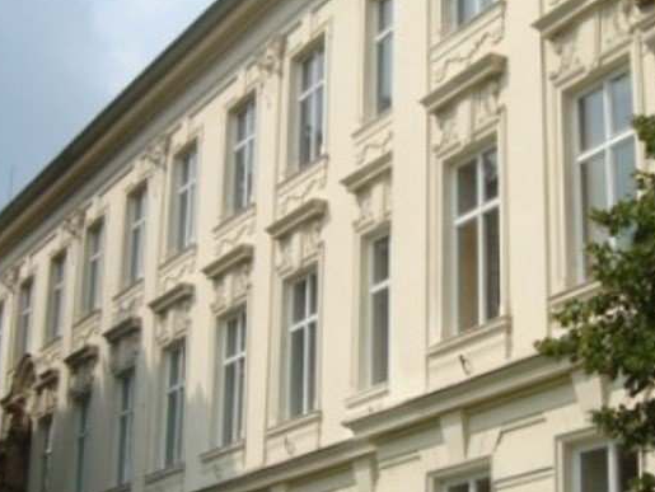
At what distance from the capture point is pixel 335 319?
22061mm

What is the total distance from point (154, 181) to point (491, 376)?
15001 millimetres

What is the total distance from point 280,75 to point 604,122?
989cm

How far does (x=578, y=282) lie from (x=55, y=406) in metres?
20.1

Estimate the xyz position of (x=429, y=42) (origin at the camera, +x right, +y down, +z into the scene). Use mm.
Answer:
(1387, -2766, 20334)

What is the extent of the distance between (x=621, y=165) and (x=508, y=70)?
267 cm

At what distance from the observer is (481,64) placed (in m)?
18.7

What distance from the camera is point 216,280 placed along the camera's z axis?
26597 millimetres

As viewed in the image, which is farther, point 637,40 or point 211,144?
point 211,144

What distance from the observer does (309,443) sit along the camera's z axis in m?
22.2

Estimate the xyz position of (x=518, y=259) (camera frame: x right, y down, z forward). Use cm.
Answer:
(223, 16, 1737)

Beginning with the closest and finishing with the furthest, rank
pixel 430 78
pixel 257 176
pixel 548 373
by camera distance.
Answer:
pixel 548 373 < pixel 430 78 < pixel 257 176

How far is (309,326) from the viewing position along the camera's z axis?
23303 millimetres

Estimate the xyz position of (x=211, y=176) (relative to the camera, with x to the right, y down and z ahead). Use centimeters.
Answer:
(-214, -129, 2773)

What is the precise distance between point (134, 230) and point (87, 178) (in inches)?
139

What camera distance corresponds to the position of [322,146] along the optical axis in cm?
2375

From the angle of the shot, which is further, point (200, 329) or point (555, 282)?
point (200, 329)

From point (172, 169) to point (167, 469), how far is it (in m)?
6.23

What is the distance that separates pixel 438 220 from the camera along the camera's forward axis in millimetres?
19252

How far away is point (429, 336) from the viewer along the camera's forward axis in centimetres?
1877

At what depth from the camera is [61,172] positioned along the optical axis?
35.8m

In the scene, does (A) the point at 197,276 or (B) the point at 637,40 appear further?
(A) the point at 197,276

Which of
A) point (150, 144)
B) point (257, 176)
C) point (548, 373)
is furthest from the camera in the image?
point (150, 144)
